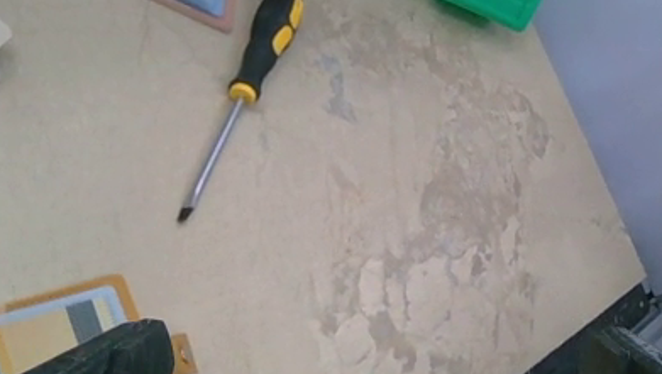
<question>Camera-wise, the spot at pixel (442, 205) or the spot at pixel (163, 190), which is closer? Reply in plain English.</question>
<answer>the spot at pixel (163, 190)</answer>
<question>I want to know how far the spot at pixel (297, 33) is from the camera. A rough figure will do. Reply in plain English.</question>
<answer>56 centimeters from the camera.</answer>
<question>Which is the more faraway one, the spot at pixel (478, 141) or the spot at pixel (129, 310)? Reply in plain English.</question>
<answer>The spot at pixel (478, 141) is farther.</answer>
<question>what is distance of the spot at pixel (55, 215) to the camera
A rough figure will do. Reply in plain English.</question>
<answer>I'd estimate 39 centimeters.</answer>
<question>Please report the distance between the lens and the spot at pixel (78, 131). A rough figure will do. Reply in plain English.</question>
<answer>The camera is 41 centimeters from the spot at pixel (78, 131).</answer>
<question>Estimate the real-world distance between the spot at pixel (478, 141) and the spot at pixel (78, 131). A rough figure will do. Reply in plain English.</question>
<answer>About 36 centimeters, straight-line.</answer>
